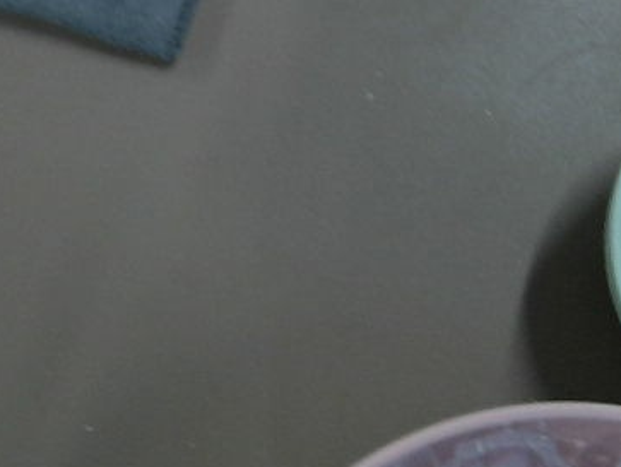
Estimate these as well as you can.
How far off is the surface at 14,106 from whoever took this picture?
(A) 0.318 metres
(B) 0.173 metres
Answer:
A
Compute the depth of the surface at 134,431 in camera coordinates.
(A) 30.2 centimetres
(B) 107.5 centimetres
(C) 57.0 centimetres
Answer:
A
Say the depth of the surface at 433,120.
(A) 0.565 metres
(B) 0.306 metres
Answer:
B
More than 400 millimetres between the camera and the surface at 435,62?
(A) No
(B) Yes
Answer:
A
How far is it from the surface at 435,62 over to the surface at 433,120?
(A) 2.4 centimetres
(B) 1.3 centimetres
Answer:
A
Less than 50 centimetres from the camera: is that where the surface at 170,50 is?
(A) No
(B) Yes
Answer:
B
